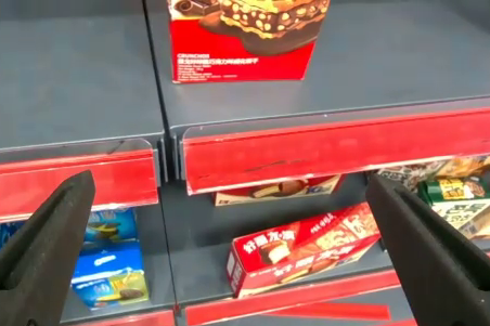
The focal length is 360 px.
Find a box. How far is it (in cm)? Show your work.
Pixel: (242, 39)
Opposite edges: (171, 41), (314, 41)
Size in the image = 314 - 171 = 143 px
Physical size ~ 9.8 cm
Distance from the camera = focal length * physical size / size in the image = 360 * 9.8 / 143 = 24.7 cm
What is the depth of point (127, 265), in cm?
47.4
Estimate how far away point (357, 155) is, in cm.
26.8
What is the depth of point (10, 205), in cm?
22.8
